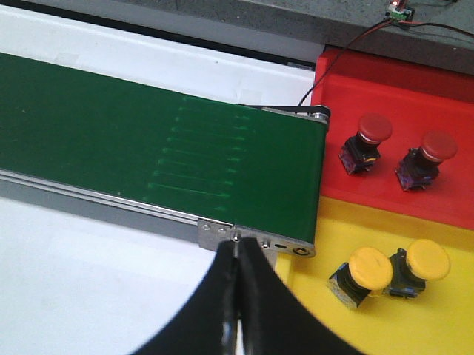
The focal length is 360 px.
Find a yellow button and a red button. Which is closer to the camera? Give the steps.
Yellow button: at (371, 270), depth ≈ 31.8 cm
Red button: at (374, 125), depth ≈ 40.8 cm
Compare the depths: 31.8 < 40.8
Answer: yellow button
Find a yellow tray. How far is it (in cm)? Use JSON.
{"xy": [433, 323], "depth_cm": 37.0}
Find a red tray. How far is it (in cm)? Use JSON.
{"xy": [424, 99], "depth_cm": 54.2}
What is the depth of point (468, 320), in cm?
37.4
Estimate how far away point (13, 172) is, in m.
0.356
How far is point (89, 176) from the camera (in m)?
0.359
